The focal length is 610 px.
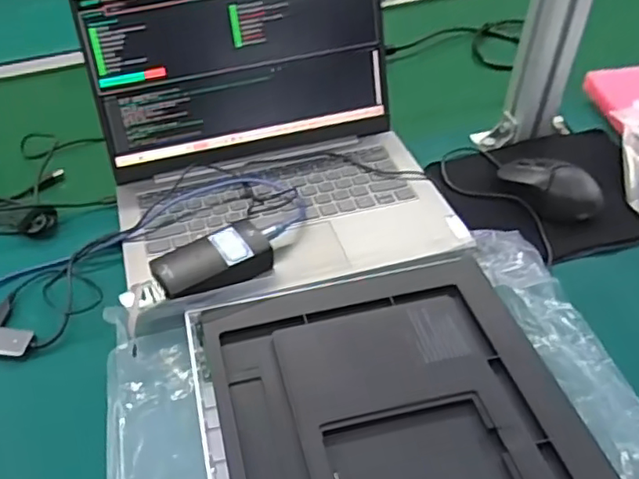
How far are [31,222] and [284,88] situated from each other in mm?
316

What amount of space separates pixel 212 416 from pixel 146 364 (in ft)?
0.281

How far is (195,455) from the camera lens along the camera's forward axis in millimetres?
437

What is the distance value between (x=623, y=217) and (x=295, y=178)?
0.330m

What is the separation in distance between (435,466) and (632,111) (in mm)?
482

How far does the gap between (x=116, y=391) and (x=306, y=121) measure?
0.396m

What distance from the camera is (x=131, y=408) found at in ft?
1.527

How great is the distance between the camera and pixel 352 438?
1.418 ft

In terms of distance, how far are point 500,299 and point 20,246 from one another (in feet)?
1.549

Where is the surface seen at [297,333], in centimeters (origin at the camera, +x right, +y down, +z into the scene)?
(-1.8, 7.8, 49.7)

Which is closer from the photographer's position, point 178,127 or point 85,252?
point 85,252

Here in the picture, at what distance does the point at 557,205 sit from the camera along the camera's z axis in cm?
64.3

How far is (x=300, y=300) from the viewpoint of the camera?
0.536m

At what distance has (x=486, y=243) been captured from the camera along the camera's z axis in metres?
0.600

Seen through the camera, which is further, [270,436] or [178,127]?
[178,127]

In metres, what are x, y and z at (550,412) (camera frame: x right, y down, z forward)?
(0.162, 0.124, 0.442)

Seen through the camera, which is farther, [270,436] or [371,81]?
[371,81]

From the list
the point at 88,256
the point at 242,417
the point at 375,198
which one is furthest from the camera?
the point at 375,198

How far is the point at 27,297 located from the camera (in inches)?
21.95

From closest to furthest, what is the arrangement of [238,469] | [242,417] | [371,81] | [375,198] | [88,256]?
[238,469], [242,417], [88,256], [375,198], [371,81]

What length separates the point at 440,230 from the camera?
60.7 cm

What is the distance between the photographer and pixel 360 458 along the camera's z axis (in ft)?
1.376

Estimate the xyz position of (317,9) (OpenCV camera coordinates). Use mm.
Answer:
(-6, -244, 703)
